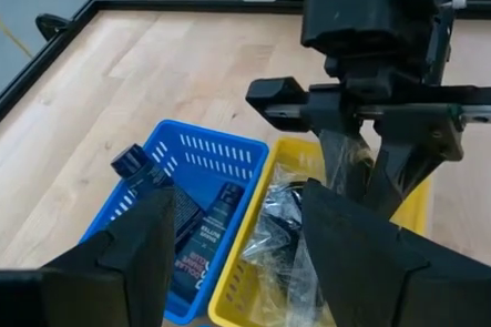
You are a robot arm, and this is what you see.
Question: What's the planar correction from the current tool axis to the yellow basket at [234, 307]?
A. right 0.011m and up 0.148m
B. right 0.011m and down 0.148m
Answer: B.

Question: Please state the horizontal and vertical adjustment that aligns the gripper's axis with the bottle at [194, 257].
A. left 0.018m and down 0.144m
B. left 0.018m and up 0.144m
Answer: A.

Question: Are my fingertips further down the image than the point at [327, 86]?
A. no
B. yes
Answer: B.

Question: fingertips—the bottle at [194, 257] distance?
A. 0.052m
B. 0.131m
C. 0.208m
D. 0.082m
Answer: C.

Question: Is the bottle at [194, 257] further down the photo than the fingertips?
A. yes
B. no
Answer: A.

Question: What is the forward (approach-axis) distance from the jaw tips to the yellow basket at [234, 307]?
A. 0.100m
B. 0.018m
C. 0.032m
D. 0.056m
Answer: A.

